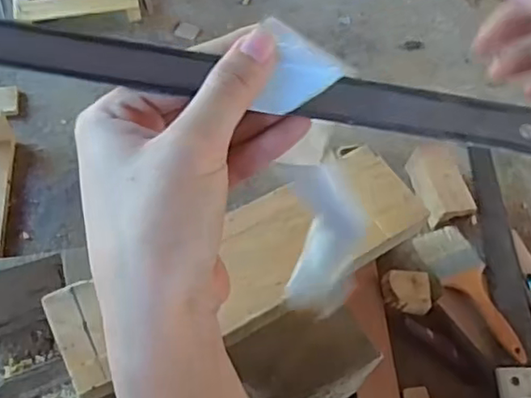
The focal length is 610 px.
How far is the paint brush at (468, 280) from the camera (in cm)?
77.3
